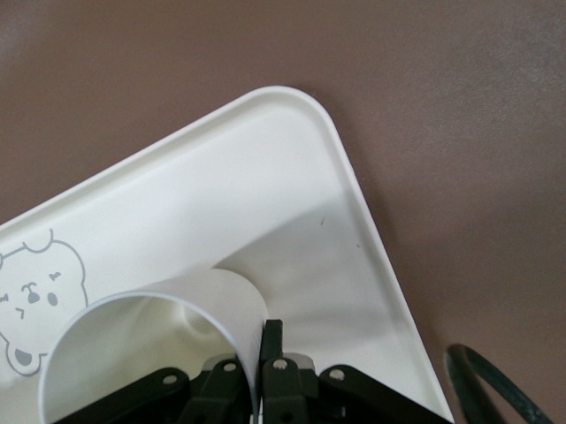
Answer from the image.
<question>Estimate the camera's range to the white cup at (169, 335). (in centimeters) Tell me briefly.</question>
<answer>The range from the camera to the white cup at (169, 335) is 19.4 cm.</answer>
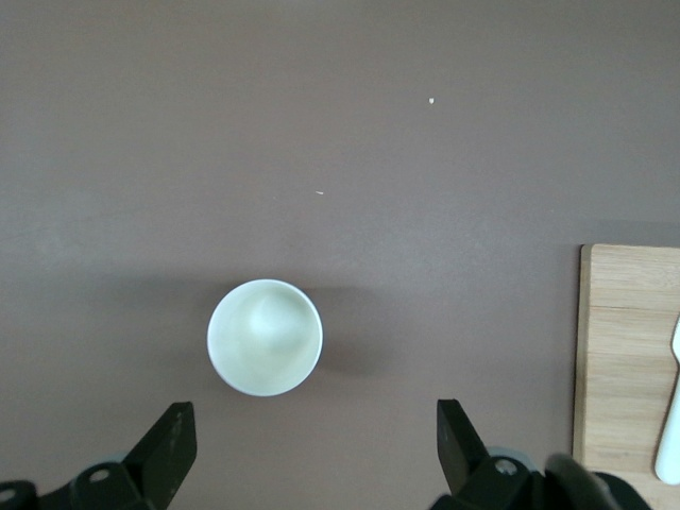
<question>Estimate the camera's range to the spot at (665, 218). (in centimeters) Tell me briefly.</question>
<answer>The range from the camera to the spot at (665, 218) is 35.4 cm.</answer>
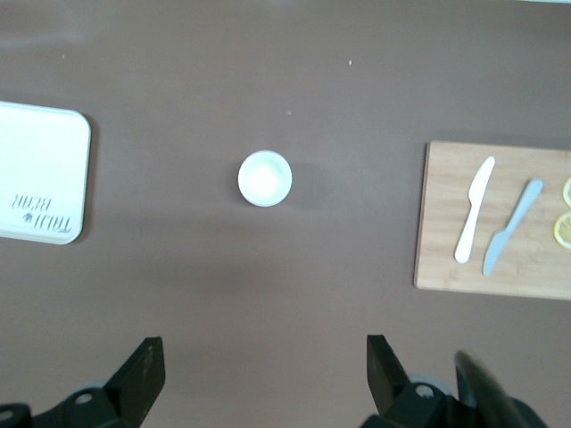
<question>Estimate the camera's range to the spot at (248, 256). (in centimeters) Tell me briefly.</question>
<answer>The range from the camera to the spot at (248, 256) is 57.8 cm.</answer>
